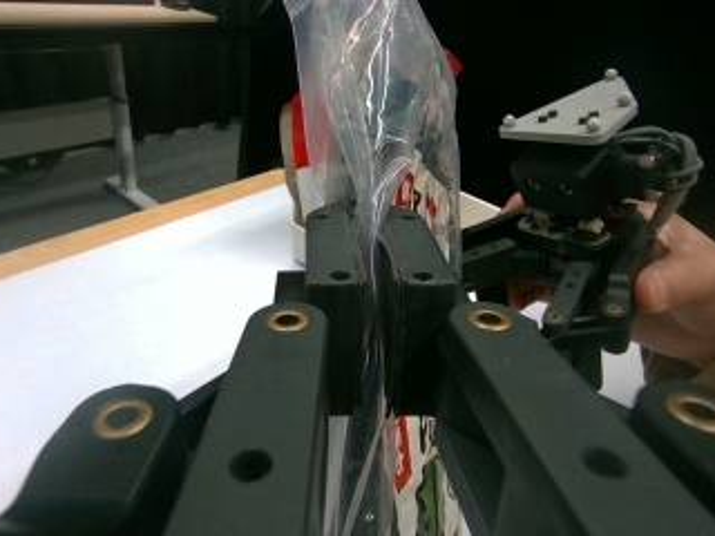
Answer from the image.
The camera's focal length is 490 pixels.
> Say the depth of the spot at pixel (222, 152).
About 2437 millimeters from the camera.
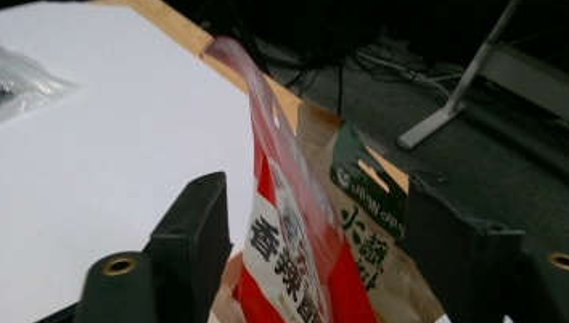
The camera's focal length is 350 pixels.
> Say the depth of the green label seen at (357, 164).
About 194 millimeters from the camera.
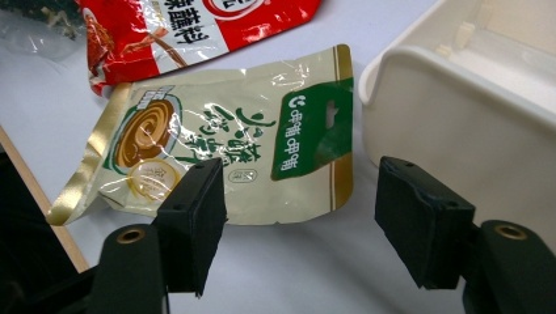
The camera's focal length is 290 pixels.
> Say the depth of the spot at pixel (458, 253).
About 70 millimeters from the camera.
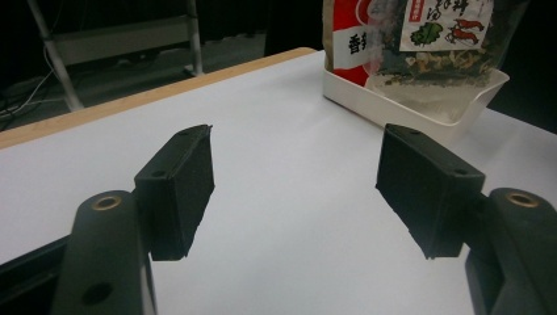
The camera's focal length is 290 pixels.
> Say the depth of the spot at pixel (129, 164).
About 331 millimeters from the camera.
